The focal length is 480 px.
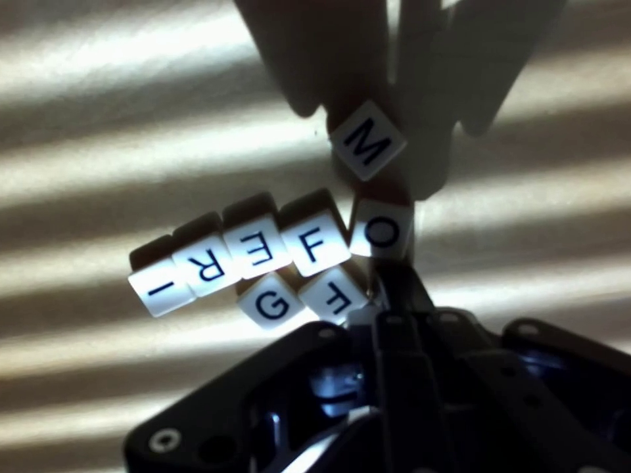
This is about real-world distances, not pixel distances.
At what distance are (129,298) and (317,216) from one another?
3.02 inches

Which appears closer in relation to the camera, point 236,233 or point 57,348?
point 236,233

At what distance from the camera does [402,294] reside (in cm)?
14.6

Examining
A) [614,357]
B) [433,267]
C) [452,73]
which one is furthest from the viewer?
[433,267]

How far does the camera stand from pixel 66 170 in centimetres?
16.0

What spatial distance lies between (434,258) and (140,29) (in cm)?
11.8

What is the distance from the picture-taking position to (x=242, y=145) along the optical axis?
15.5 cm

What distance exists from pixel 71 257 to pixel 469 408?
5.56 inches

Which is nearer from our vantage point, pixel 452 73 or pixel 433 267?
pixel 452 73

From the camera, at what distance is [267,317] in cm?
17.0

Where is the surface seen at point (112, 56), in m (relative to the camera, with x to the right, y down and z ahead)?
(-0.062, -0.055, 0.148)

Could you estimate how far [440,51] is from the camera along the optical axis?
0.471 ft

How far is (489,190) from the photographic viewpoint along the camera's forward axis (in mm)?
157

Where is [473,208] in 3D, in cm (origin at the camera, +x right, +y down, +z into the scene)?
(5.2, -0.9, 16.0)

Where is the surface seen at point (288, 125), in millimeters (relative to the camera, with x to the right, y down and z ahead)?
(-9, -35, 153)

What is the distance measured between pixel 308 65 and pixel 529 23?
65 mm

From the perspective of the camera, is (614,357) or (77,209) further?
(77,209)

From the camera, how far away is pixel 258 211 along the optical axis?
162mm

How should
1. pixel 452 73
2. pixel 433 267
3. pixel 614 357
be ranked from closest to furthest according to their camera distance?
pixel 614 357 → pixel 452 73 → pixel 433 267

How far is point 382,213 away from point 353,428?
0.081 meters

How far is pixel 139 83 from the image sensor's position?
15.0 cm

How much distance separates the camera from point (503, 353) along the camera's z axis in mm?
106

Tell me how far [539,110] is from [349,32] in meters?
0.063
